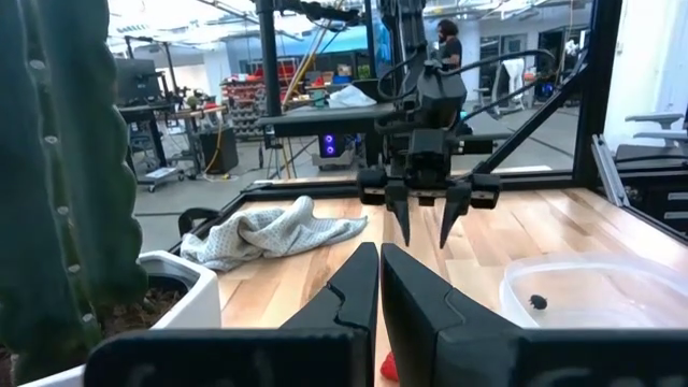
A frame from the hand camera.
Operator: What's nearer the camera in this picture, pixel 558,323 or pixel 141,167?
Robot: pixel 558,323
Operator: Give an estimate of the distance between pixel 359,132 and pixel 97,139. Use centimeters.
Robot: 98.2
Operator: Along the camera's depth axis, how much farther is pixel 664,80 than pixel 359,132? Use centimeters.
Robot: 199.4
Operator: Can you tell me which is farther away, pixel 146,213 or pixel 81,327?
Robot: pixel 146,213
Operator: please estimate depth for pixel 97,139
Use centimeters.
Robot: 17.6
